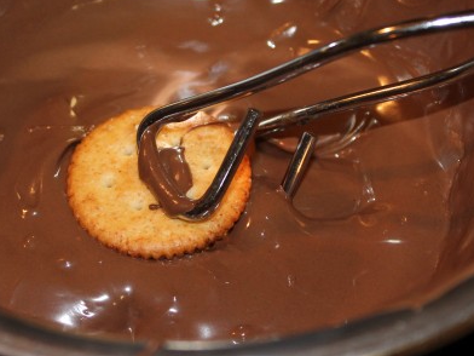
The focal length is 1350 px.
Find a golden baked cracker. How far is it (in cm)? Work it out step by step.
Position in the image: (134, 202)
Opposite edges: (67, 185), (248, 190)
Apparent size = √((248 - 67)² + (190 - 185)²) = 181 px
Actual size ≈ 4.6 cm
Depth = focal length × actual size / apparent size = 1350 × 4.6 / 181 = 34.3 cm
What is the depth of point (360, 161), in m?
0.354
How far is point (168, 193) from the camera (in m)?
0.339
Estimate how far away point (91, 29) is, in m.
0.384
